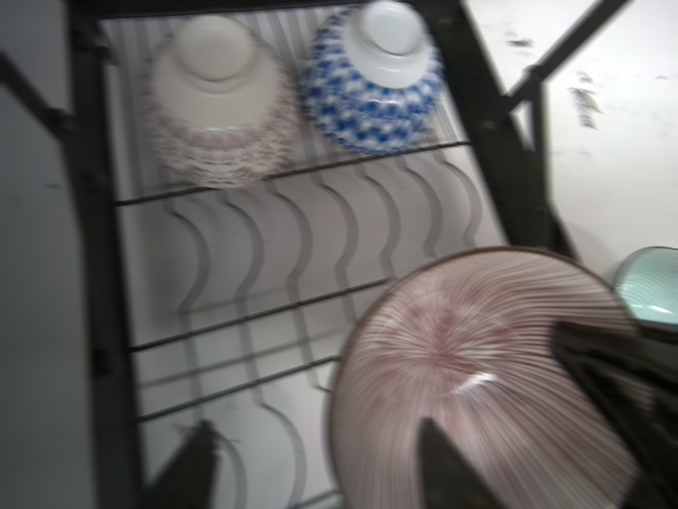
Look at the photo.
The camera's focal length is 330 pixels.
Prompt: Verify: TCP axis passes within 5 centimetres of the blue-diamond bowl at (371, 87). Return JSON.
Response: {"estimate": false}

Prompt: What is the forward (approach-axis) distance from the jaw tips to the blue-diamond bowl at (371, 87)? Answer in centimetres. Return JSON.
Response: {"estimate_cm": 18.6}

